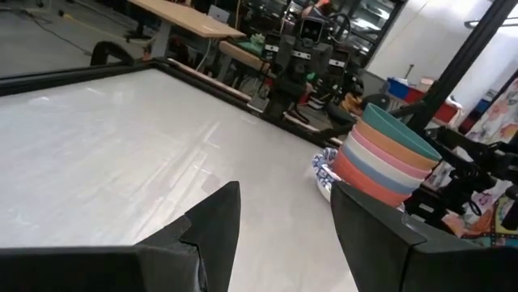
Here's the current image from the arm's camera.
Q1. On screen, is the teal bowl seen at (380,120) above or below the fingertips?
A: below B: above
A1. B: above

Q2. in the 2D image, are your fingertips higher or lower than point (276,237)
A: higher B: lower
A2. A: higher

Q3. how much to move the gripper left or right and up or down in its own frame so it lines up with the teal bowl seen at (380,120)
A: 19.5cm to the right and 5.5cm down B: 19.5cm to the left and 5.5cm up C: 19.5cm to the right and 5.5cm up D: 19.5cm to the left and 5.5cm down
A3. A: 19.5cm to the right and 5.5cm down

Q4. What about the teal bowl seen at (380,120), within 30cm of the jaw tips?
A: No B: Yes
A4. A: No

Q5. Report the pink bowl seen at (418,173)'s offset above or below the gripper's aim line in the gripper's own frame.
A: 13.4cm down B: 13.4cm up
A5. A: 13.4cm down

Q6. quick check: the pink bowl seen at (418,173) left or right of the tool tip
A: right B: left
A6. A: right

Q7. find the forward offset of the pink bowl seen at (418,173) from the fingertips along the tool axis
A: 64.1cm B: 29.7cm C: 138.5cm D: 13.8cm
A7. B: 29.7cm

